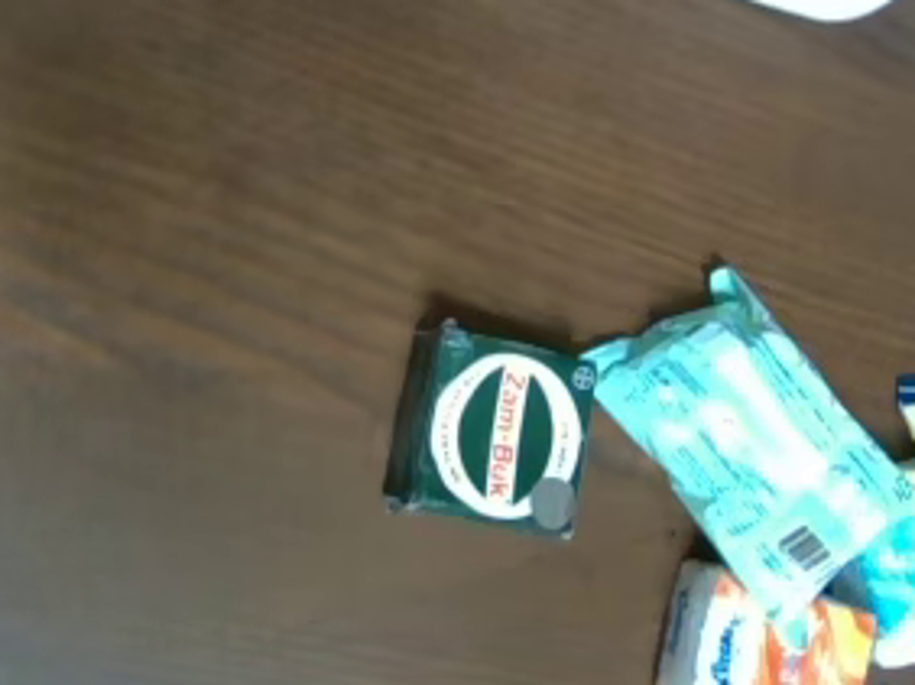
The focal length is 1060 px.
Question: Need to know how long the small blue-green packet at x=796, y=491 is before moving on. Report lengths in centimeters.
Answer: 10.8

Question: What's the grasp width for the dark green packet at x=491, y=420? Report lengths in centimeters.
Answer: 6.5

Question: Edge to edge, how wide is the small blue-green packet at x=796, y=491? Report lengths in centimeters.
Answer: 6.5

Question: What's the camera depth reading for the small blue-green packet at x=796, y=491? Report lengths in centimeters.
Answer: 37.4

Question: Based on this photo, what's the distance between the dark green packet at x=491, y=420 and the small blue-green packet at x=796, y=491? Report lengths in centimeters.
Answer: 11.6

